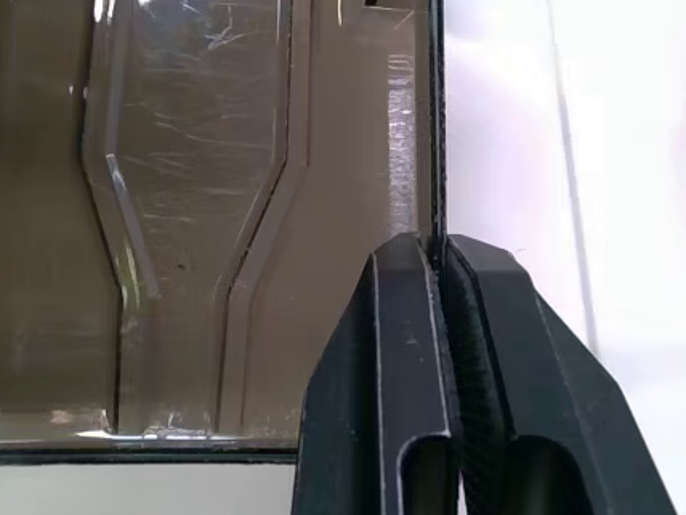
### What distance separates the spot at (x=56, y=21) from the spot at (x=0, y=443)?
A) 1.7 in
B) 3.0 in
B

### What distance separates the spot at (x=540, y=138) from the spot at (x=64, y=95)?
A) 13.0 in
B) 3.3 in
C) 6.5 in
C

### What distance separates the spot at (x=255, y=100) from the spot at (x=494, y=284)?
A) 1.4 in
B) 4.8 in
C) 2.6 in
D) 0.8 in
C

### Is the spot at (x=494, y=284) farther from the camera than the spot at (x=64, y=95), or is it the other way around?
A) the spot at (x=64, y=95)
B) the spot at (x=494, y=284)
A

### Looking at this photo, what's the depth of the spot at (x=56, y=21)?
A) 4.6 in
B) 2.3 in
A

